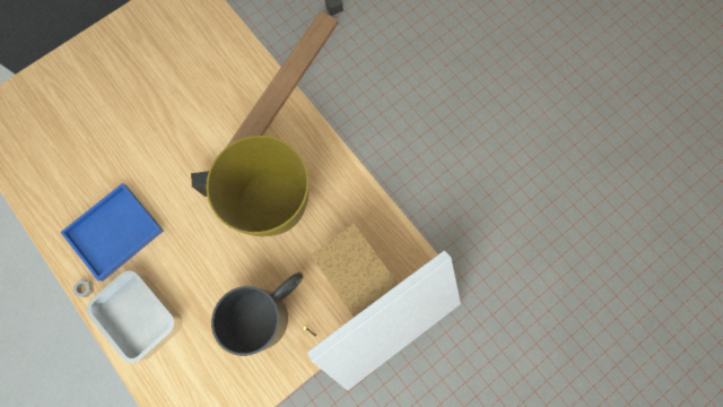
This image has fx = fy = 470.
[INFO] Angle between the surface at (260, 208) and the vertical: 90 degrees
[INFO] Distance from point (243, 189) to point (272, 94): 13.9 cm
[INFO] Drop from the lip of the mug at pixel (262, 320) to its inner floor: 6.7 cm
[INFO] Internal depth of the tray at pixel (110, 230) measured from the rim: 0.9 cm
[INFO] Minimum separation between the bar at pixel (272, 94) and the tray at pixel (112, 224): 12.5 cm
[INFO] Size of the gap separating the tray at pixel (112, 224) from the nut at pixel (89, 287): 1.0 cm
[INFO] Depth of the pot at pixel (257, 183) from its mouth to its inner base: 9.4 cm
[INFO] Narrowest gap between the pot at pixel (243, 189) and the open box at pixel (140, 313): 12.9 cm
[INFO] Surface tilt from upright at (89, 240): 90 degrees
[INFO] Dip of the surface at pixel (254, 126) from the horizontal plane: 0 degrees
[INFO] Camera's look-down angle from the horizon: 77 degrees
